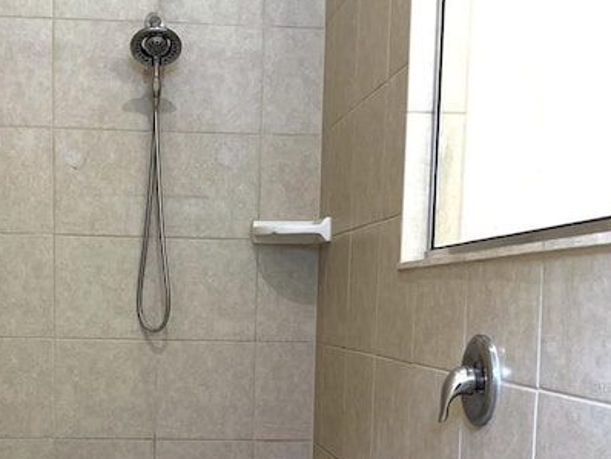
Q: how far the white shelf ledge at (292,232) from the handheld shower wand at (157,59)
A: roughly 0.63 metres
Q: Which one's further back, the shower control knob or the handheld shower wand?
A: the handheld shower wand
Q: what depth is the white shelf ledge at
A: roughly 3.00 metres
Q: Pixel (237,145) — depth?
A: roughly 3.13 metres
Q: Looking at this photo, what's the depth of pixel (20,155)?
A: roughly 3.10 metres
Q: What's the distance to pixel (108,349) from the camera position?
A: roughly 3.18 metres
